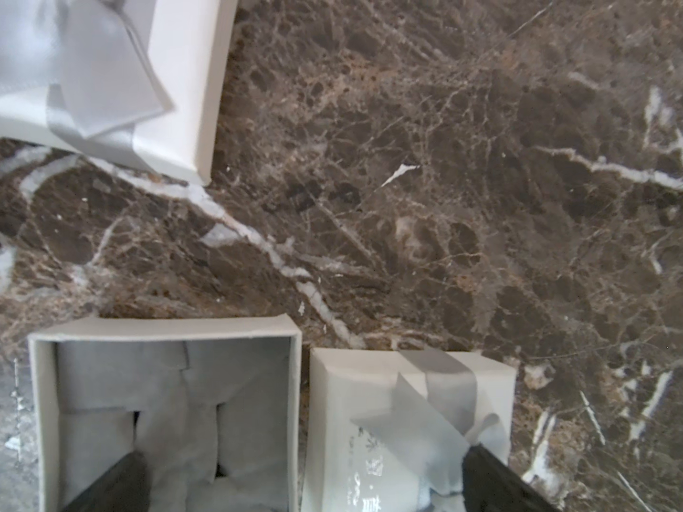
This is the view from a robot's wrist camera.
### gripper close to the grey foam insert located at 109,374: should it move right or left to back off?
right

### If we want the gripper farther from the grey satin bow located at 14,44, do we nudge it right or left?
right

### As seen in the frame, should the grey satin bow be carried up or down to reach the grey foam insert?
down

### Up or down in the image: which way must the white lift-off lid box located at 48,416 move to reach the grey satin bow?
up

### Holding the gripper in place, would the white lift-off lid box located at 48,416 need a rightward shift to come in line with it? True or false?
true

